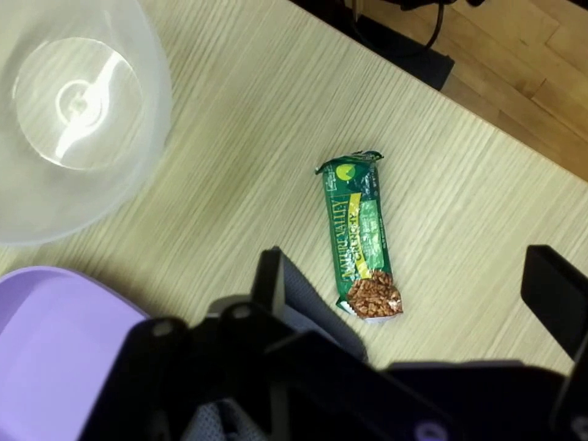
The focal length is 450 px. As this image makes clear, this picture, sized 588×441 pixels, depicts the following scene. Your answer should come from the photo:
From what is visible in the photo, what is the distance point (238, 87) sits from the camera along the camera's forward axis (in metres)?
0.362

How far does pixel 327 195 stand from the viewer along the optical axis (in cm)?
34.8

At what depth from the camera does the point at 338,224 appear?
346 millimetres

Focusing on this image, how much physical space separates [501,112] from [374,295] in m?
0.850

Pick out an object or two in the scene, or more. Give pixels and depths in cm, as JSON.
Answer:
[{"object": "green granola bar", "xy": [359, 227], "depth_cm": 34.3}]

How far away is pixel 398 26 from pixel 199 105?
80.6 centimetres

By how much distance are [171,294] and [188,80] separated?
176 mm

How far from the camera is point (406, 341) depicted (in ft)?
1.202

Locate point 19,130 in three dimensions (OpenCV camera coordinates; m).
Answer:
(-0.222, -0.073, 0.378)

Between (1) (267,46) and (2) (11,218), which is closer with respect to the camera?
(2) (11,218)

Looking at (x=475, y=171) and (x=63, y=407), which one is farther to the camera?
(x=63, y=407)

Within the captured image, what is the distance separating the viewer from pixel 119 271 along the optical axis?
1.257 feet

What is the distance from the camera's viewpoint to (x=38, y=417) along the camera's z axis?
1.303 feet

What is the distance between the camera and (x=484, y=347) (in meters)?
0.361

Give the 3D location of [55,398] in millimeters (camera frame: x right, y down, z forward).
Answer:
(-203, 152, 395)

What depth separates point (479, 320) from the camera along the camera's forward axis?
1.179 feet

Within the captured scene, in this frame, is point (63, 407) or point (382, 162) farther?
point (63, 407)

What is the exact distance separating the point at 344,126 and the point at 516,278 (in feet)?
0.609
